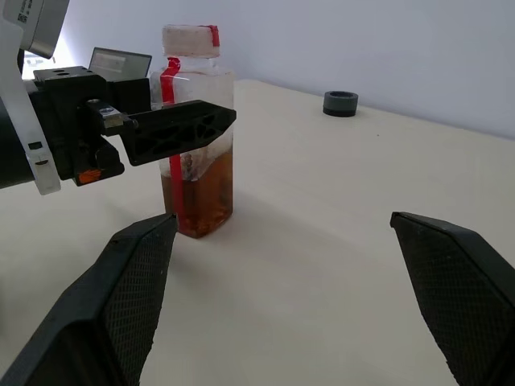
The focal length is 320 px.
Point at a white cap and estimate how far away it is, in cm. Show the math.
Position in the image: (183, 40)
Endpoints: (162, 40), (219, 42)
Size in pixels = sqrt((219 - 162)^2 + (42 - 40)^2) = 57 px
Physical size: about 3.7 cm
Depth = focal length * physical size / size in pixels = 320 * 3.7 / 57 = 20.8 cm
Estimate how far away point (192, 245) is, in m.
0.262
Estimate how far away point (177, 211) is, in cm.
26.5
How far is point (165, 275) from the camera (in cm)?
8.8
